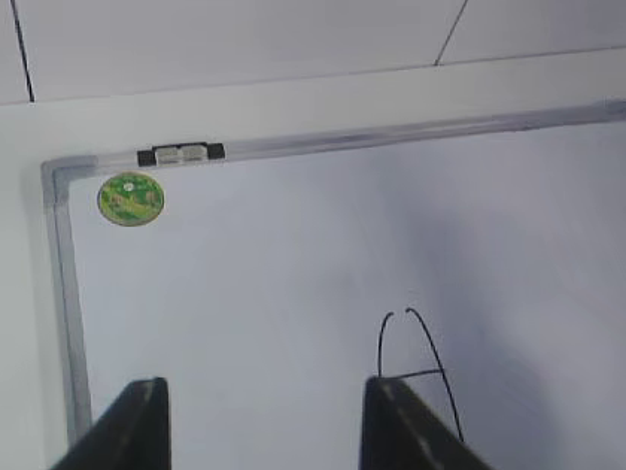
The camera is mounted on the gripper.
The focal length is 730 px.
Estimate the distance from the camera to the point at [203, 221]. About 23.5 inches.
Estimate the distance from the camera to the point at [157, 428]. About 4.0 inches.
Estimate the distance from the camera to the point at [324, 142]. About 26.2 inches.
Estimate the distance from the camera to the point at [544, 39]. About 29.8 inches.
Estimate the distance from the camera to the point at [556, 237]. About 25.8 inches.
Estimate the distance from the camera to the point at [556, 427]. About 22.1 inches.
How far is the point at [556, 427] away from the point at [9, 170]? About 18.7 inches.
